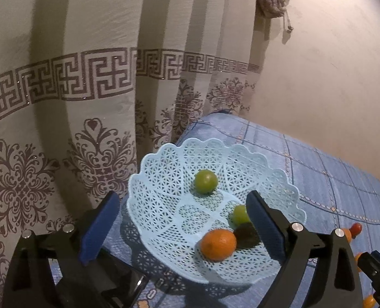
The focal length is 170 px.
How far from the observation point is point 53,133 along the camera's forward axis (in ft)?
0.526

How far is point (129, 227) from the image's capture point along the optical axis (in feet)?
0.591

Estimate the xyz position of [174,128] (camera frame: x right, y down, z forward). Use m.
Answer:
(-0.040, -0.069, 0.448)

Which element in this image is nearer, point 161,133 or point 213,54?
point 161,133

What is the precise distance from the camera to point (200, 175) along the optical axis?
0.782ft

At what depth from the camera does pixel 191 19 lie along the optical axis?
0.292m

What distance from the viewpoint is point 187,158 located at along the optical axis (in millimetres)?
261

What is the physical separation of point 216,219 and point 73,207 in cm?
23.5

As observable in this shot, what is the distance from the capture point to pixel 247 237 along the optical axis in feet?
0.537

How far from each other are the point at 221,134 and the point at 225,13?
0.419 metres

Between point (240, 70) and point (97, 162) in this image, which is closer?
point (97, 162)

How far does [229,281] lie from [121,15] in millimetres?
257

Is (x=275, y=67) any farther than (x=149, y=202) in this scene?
Yes

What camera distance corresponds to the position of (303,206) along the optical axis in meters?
0.246

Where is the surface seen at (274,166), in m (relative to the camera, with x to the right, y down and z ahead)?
(0.178, 0.027, 0.324)

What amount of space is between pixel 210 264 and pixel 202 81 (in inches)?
15.23

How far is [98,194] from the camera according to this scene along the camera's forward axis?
20.6cm
